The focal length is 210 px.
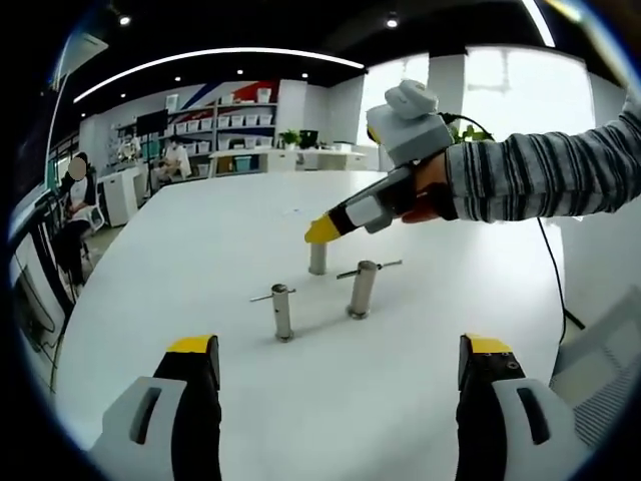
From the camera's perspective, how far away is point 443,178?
6.37 inches

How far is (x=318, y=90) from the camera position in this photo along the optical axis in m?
4.537

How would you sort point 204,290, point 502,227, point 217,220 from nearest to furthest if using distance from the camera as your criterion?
point 204,290, point 217,220, point 502,227

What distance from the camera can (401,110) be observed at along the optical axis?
0.148m

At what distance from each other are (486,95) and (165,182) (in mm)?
5160

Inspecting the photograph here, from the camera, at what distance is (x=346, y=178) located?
982 millimetres

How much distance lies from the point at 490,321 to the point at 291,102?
18.595 ft

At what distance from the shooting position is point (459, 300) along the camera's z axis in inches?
10.26

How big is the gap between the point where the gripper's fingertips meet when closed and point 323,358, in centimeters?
7.7

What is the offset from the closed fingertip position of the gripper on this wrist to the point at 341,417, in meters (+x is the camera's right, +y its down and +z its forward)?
(0.001, 0.074, 0.009)

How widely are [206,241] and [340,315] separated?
0.281 meters

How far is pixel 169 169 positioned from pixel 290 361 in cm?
417.5

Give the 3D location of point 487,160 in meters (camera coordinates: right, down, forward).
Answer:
(0.126, -0.070, 0.133)

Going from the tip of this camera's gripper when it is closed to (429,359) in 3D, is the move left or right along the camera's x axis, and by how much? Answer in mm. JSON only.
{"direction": "right", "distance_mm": 92}

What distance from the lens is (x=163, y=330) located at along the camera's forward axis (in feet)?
0.533

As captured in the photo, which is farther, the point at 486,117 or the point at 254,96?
the point at 254,96

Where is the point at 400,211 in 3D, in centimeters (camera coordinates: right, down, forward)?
(6.1, -3.1, 19.0)

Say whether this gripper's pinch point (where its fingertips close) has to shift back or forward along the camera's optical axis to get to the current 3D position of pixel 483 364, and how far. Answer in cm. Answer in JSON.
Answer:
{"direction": "back", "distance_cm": 5.2}

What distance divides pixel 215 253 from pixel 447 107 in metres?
3.137

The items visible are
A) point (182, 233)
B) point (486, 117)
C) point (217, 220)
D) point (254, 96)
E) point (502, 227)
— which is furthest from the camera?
point (254, 96)

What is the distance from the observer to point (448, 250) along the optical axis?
1.315 feet

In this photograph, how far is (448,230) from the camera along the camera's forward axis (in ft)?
1.656

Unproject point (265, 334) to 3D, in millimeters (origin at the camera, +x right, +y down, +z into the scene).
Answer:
(-70, 89, 193)

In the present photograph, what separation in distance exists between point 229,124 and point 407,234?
5.004m

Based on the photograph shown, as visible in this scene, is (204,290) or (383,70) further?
(383,70)

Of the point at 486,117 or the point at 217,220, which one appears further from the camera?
the point at 486,117

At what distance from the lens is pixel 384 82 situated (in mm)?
3125
